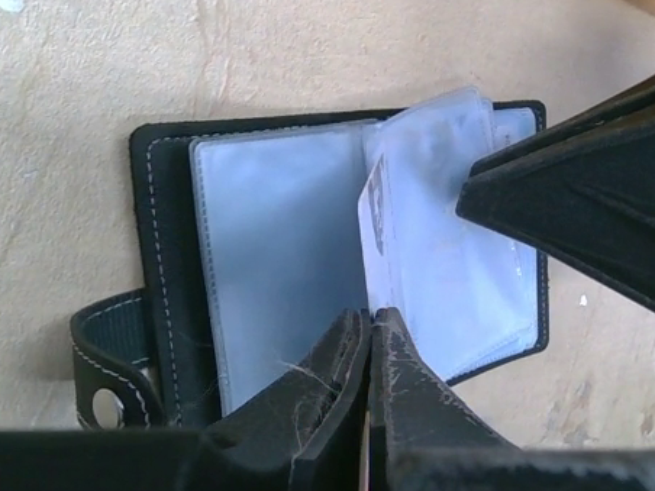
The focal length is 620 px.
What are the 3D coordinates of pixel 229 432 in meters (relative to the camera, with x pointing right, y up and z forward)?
(-0.011, -0.022, 0.077)

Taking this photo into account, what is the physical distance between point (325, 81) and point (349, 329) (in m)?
0.093

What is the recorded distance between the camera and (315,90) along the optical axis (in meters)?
0.188

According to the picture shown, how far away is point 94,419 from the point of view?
0.150 metres

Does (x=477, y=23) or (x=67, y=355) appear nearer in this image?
(x=67, y=355)

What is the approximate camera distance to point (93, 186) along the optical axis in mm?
160

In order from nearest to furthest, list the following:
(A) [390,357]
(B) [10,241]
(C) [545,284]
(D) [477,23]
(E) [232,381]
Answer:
1. (A) [390,357]
2. (B) [10,241]
3. (E) [232,381]
4. (D) [477,23]
5. (C) [545,284]

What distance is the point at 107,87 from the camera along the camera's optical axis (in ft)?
0.518

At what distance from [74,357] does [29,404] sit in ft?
0.080

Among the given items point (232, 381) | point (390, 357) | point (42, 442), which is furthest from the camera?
point (232, 381)

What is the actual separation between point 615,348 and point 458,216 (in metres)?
0.148

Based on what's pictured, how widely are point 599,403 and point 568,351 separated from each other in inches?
1.69

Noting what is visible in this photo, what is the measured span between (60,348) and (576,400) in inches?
8.98

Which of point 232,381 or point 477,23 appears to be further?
point 477,23

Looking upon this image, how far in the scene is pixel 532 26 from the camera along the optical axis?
23.3cm

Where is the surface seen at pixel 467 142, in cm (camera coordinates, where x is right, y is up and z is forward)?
(4.7, 3.5, 20.5)

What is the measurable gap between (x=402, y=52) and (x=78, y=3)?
98 mm

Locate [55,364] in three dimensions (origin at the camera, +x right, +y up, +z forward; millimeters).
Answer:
(-66, -29, 162)

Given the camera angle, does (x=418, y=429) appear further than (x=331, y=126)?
No

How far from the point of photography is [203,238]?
6.49 inches

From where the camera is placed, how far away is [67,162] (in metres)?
0.156

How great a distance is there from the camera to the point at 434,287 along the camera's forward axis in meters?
0.210

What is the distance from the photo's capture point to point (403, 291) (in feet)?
0.661
